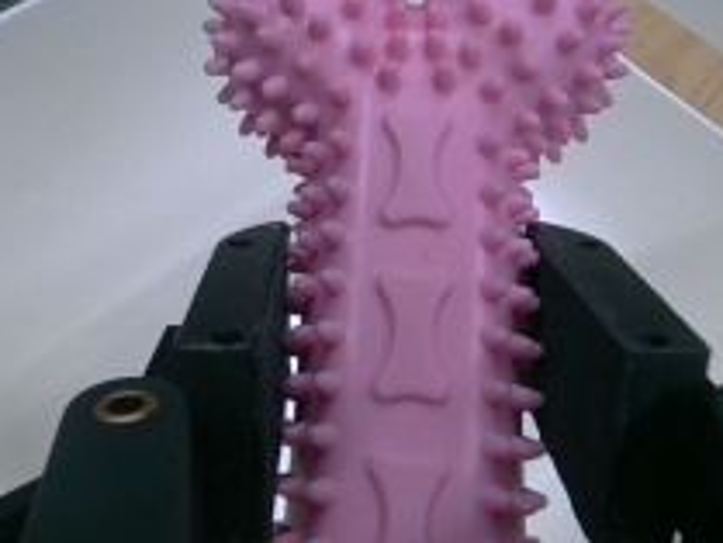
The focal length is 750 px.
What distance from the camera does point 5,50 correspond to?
178 mm

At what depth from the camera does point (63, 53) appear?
0.191 meters

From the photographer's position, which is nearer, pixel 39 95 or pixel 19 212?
pixel 39 95

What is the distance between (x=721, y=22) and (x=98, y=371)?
0.788ft

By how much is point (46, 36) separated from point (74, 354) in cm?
13.0

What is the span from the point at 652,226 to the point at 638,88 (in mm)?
58

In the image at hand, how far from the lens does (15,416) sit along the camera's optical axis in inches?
10.16

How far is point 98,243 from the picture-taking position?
9.93 inches

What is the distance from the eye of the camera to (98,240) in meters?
0.250

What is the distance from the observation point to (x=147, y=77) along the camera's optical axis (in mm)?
218

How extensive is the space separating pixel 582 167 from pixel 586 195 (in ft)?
0.043

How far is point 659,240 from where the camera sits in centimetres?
29.3

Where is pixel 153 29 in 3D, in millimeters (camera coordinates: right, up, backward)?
(-59, 68, -207)

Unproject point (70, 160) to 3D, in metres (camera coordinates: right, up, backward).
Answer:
(-0.086, 0.033, -0.217)

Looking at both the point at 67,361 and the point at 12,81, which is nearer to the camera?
the point at 12,81

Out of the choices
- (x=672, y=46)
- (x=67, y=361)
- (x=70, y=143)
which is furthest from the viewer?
(x=672, y=46)

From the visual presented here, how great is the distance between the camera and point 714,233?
0.272 meters
